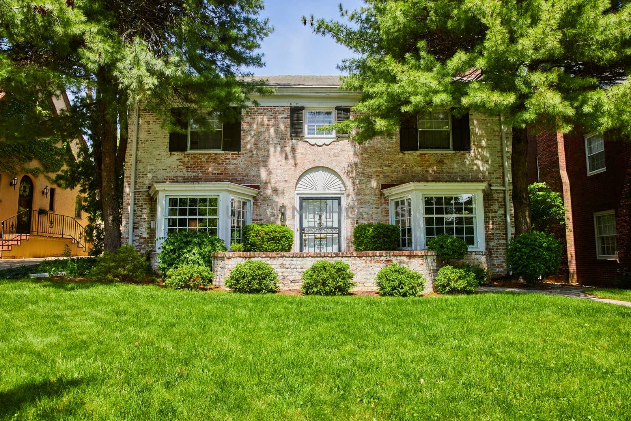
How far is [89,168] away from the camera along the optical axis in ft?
47.8

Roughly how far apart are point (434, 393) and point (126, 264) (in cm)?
851

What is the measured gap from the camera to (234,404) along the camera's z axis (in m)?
3.23

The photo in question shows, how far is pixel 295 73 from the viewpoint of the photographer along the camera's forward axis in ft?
51.5

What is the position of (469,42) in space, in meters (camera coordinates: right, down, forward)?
(3.95, -4.32, 10.44)

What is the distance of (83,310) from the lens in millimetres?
6004

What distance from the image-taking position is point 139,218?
12.5 metres

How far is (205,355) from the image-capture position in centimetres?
429

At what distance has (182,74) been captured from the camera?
9.27 meters

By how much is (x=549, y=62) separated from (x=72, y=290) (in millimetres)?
11257

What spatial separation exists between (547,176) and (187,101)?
1354cm

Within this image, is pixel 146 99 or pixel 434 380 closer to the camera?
pixel 434 380

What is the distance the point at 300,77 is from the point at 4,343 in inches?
492

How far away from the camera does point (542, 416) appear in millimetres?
3080

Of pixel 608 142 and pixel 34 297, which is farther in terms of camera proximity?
pixel 608 142

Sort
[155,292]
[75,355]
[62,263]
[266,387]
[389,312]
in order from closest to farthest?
[266,387], [75,355], [389,312], [155,292], [62,263]

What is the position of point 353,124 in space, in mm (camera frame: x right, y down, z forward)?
(1019, -2313, 10891)

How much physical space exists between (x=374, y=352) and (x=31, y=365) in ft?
11.2

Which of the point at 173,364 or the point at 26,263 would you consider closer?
the point at 173,364

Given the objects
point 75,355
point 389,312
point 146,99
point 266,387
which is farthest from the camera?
point 146,99

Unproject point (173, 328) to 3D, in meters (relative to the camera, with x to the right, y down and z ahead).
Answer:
(-1.83, 1.53, 5.26)

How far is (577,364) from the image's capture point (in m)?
4.18

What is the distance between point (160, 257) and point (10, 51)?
5.97 meters
